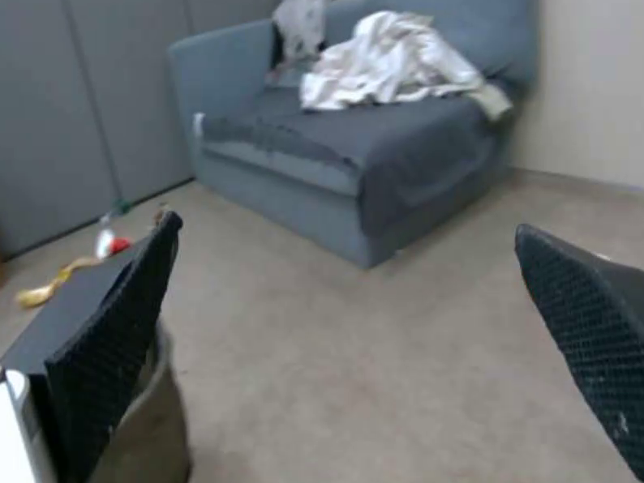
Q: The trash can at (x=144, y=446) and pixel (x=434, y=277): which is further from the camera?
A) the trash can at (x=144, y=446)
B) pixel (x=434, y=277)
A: B)
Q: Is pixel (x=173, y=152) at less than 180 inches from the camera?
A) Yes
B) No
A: A)
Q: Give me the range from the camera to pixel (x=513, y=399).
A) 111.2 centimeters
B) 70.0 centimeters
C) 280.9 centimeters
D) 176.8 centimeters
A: B)
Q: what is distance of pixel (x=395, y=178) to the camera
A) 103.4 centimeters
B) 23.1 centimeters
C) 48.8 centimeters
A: A)
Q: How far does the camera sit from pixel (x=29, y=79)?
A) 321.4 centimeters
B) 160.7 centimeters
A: B)
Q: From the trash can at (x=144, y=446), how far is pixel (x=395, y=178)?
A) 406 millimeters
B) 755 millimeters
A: B)
